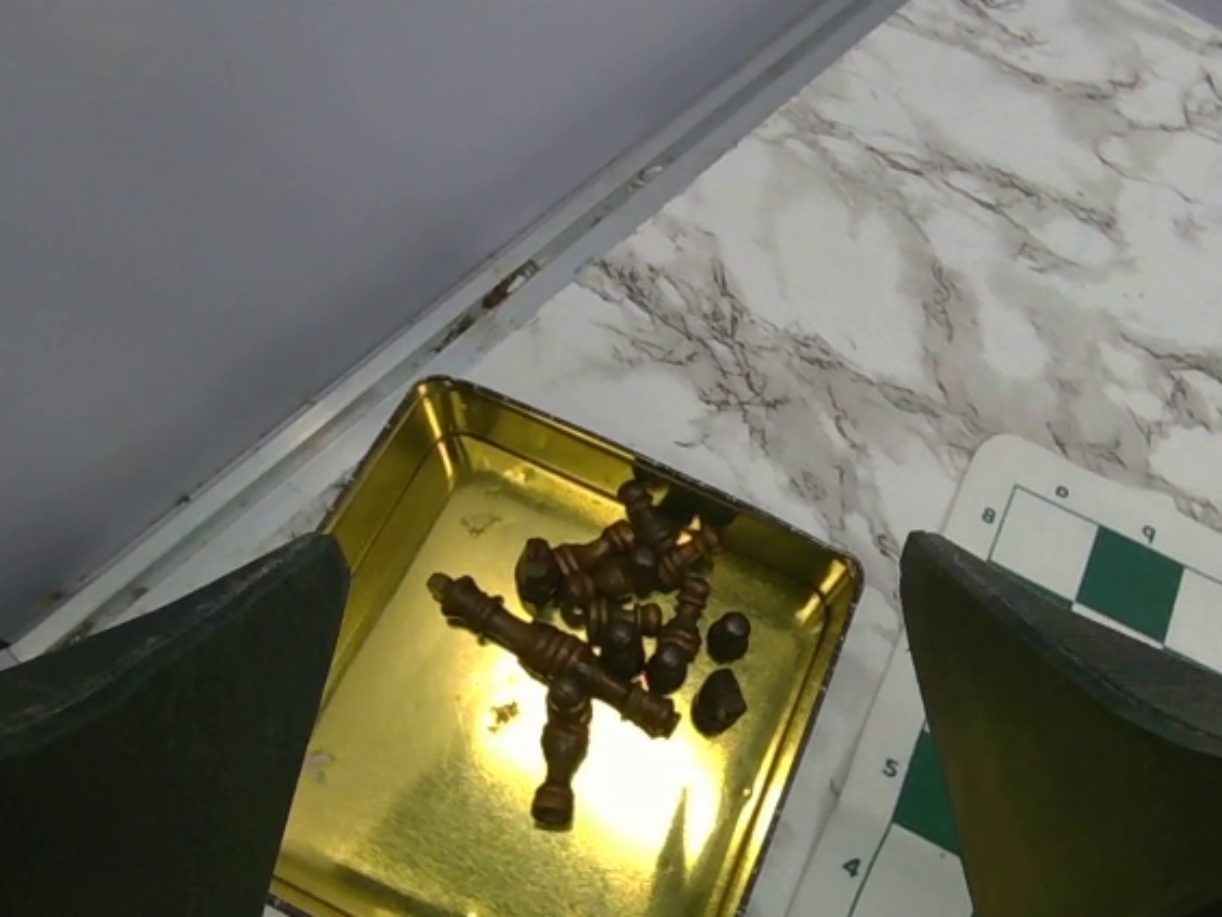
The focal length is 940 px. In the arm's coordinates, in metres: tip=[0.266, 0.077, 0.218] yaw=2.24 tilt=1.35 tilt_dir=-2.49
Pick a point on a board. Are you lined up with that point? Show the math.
Board: at (1158, 576)
Spot straight below the gripper: (590, 754)
Gap right in the picture: about 0.226 m
Gap up in the picture: about 0.068 m
Picture right, in the arm's axes = (cos(yaw), sin(yaw)) = (cos(2.24), sin(2.24)) = (-0.620, 0.784)
Picture up, in the arm's axes = (-sin(yaw), cos(yaw)) = (-0.784, -0.620)
Move = gap right * picture right + gap up * picture up = 0.226 * (-0.620, 0.784) + 0.068 * (-0.784, -0.620) = (-0.193, 0.135) m
New position = tip + move = (0.266, 0.077) + (-0.193, 0.135) = (0.073, 0.212) m
Length of the move = sqrt((-0.193)^2 + 0.135^2) = 0.236 m
Lined up (within 0.02 m)? 0.236 >= 0.02, so no
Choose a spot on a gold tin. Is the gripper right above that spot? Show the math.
Gold tin: at (418, 857)
Spot straight below the gripper: (590, 754)
Gap right in the picture: about -0.056 m
Gap up in the picture: about -0.034 m
Picture right, in the arm's axes = (cos(yaw), sin(yaw)) = (cos(2.24), sin(2.24)) = (-0.620, 0.784)
Picture up, in the arm's axes = (-sin(yaw), cos(yaw)) = (-0.784, -0.620)
Move = gap right * picture right + gap up * picture up = -0.056 * (-0.620, 0.784) + (-0.034) * (-0.784, -0.620) = (0.061, -0.023) m
New position = tip + move = (0.266, 0.077) + (0.061, -0.023) = (0.327, 0.054) m
Length of the move = sqrt(0.061^2 + (-0.023)^2) = 0.065 m
Lined up (within 0.02 m)? 0.065 >= 0.02, so no
